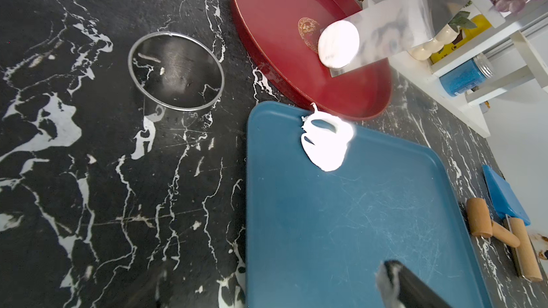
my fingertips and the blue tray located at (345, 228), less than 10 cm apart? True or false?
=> False.
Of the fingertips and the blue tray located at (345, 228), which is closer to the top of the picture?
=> The blue tray located at (345, 228).
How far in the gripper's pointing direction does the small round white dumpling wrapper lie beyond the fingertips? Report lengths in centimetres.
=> 29.2 cm.
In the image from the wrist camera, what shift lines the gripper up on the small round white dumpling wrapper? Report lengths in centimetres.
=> 8.9 cm to the right, 6.8 cm up.
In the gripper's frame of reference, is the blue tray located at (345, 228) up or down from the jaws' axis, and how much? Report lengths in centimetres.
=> 9.7 cm down.
